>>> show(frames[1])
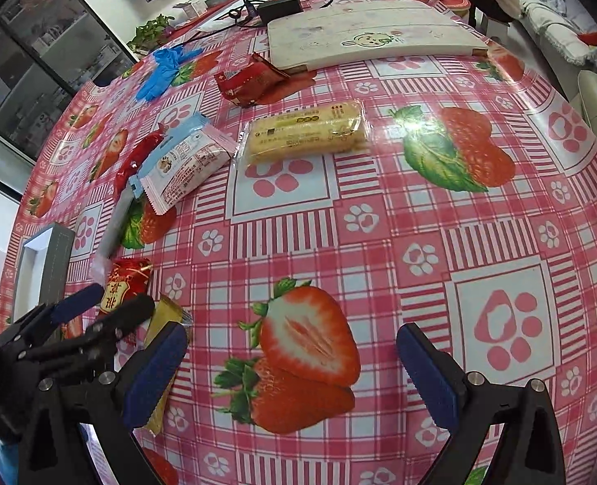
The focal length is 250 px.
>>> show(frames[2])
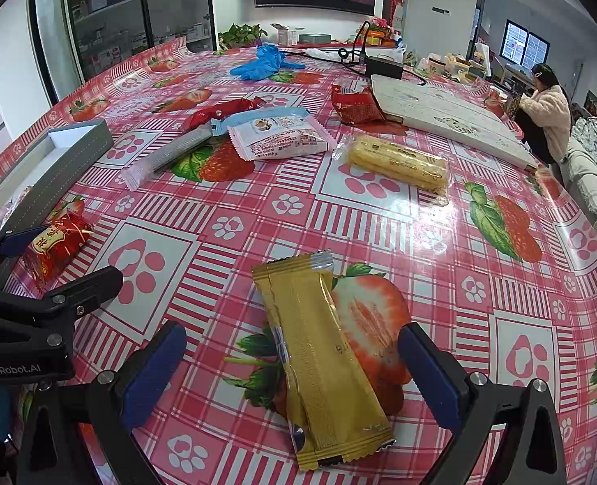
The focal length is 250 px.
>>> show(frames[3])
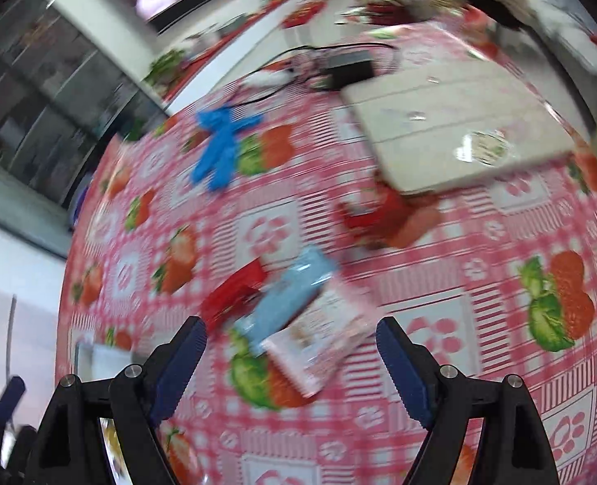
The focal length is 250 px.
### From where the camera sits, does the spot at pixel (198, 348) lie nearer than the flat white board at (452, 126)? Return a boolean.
True

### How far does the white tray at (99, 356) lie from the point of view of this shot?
27.6 cm

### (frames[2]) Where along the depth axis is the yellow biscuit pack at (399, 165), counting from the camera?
16.8 cm

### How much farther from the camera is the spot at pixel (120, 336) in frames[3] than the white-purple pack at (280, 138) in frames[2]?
9.5 cm

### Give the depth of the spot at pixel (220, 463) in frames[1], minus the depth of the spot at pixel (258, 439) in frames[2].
2.6 cm

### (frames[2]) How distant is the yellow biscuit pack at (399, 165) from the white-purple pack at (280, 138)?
9.0 cm

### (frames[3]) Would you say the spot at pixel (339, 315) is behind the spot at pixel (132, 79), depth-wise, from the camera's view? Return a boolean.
False

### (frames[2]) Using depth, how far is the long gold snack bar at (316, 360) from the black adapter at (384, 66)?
45.2 cm

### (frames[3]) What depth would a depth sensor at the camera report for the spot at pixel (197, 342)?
9.3 cm

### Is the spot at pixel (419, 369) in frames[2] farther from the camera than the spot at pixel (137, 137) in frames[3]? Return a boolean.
False

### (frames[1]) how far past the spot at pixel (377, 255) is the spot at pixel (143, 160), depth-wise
8.0 cm

